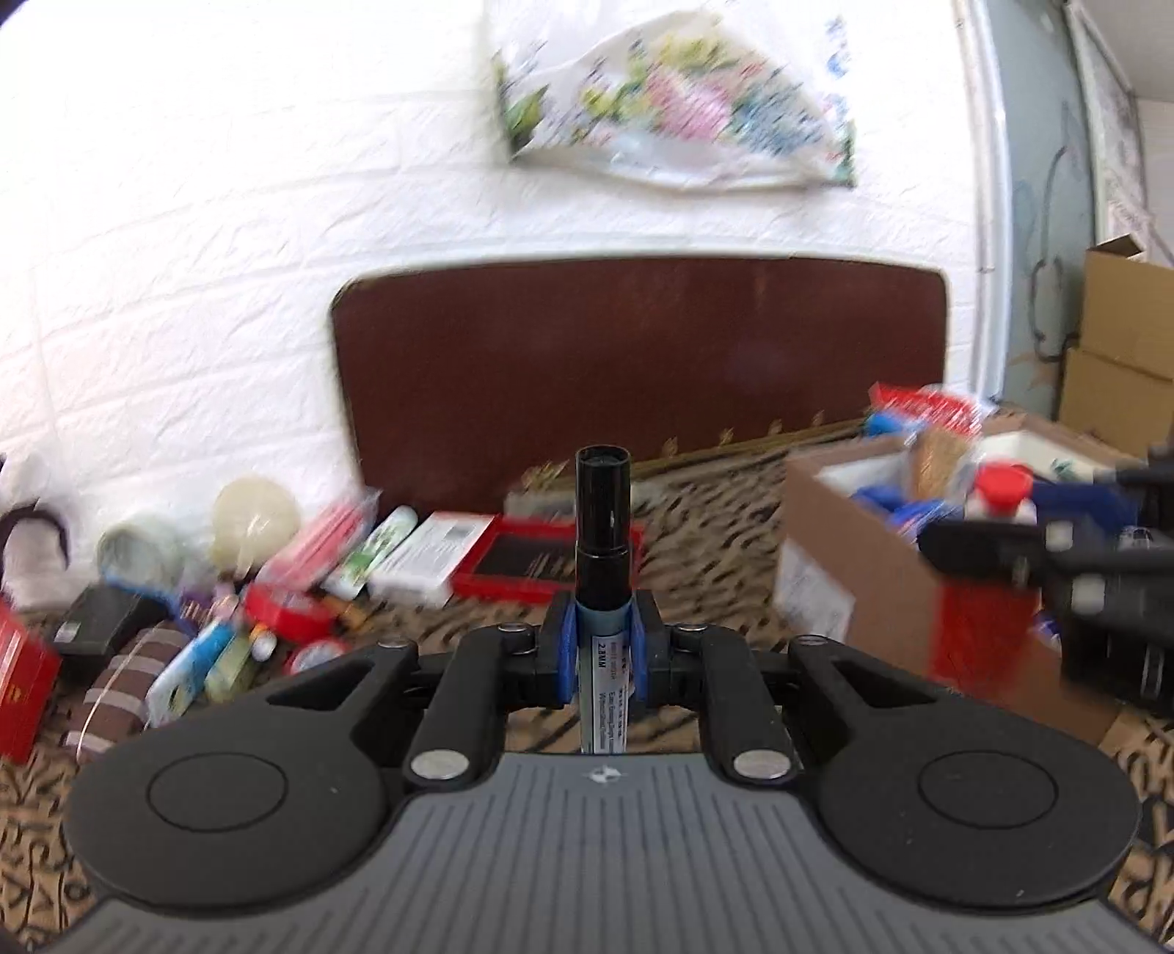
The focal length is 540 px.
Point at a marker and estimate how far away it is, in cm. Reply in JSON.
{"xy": [604, 529], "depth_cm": 11.4}
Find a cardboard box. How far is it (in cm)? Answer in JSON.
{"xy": [866, 588], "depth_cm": 25.9}
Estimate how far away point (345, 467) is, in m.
0.500
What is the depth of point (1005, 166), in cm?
63.7
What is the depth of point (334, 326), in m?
0.444
